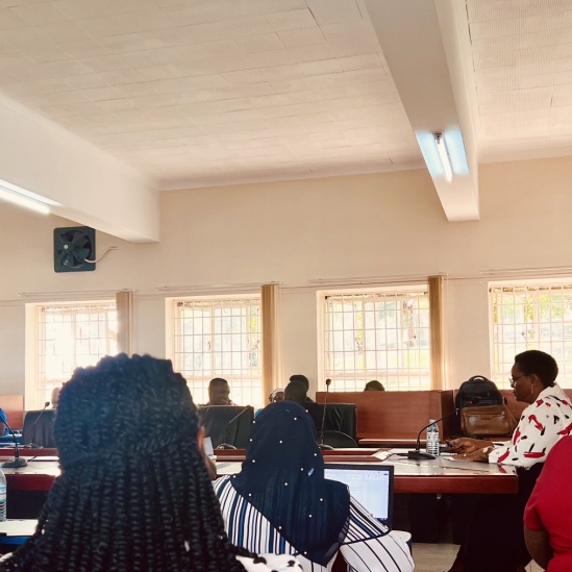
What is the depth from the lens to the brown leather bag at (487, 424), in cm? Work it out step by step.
Opposite edges: (460, 423), (515, 420)
Real size across the line of sight ≈ 38.1 cm
Size in the image = √((515 - 460)² + (423 - 420)²) = 55 px
Focal length ≈ 830 px
Depth = focal length · real size / size in the image = 830 · 38.1 / 55 = 575.0 cm
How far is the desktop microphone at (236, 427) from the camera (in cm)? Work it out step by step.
Opposite edges: (233, 406), (233, 448)
Real size across the line of sight ≈ 31.4 cm
Size in the image = 448 - 406 = 42 px
Depth = focal length · real size / size in the image = 830 · 31.4 / 42 = 620.5 cm
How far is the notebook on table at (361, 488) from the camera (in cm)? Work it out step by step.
Opposite edges: (324, 476), (394, 476)
Real size across the line of sight ≈ 27.3 cm
Size in the image = 394 - 324 = 70 px
Depth = focal length · real size / size in the image = 830 · 27.3 / 70 = 323.7 cm
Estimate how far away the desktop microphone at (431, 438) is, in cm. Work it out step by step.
Opposite edges: (443, 417), (419, 460)
Real size across the line of sight ≈ 27.1 cm
Size in the image = √((443 - 419)² + (460 - 417)²) = 49 px
Depth = focal length · real size / size in the image = 830 · 27.1 / 49 = 459.0 cm
